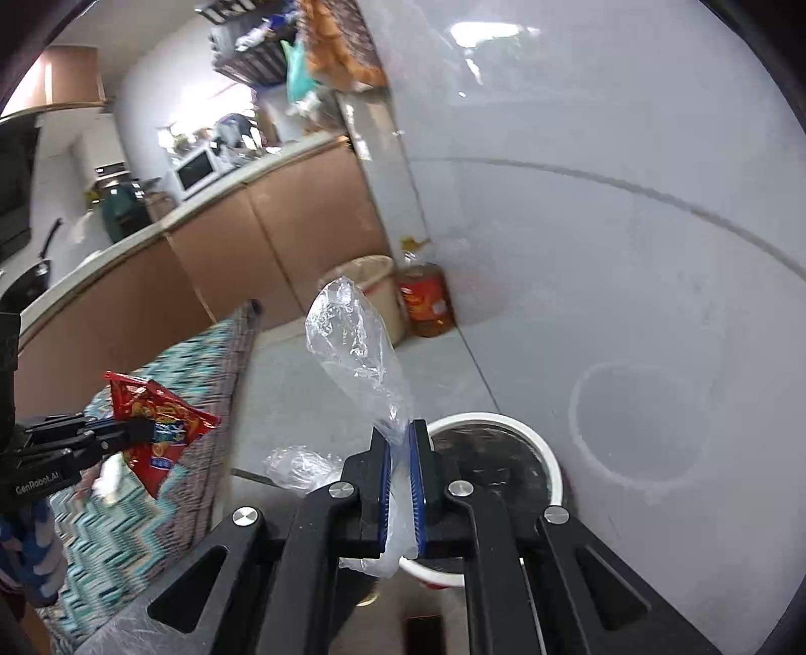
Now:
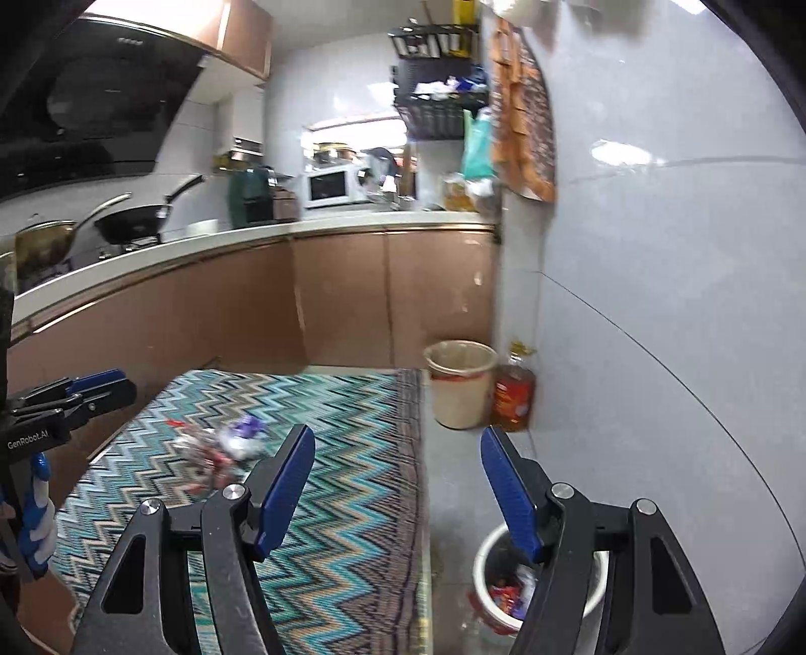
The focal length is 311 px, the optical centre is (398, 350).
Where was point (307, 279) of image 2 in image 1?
[195, 264]
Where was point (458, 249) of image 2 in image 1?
[320, 173]
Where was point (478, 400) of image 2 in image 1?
[390, 312]
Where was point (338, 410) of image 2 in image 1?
[181, 372]
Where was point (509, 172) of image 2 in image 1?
[332, 75]
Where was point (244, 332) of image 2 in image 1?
[146, 339]
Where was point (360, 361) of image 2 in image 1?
[273, 320]
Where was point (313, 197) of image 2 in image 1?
[185, 187]
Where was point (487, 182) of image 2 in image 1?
[312, 94]
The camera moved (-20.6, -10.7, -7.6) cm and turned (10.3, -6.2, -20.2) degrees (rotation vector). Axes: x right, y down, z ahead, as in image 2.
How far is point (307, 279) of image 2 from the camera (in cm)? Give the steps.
Same point in image 1: (195, 264)
Lens distortion: too large to triangulate
Depth by eye ≈ 136.7 cm
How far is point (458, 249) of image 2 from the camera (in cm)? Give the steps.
Same point in image 1: (320, 173)
Lens distortion: too large to triangulate
Depth by eye ≈ 120.7 cm
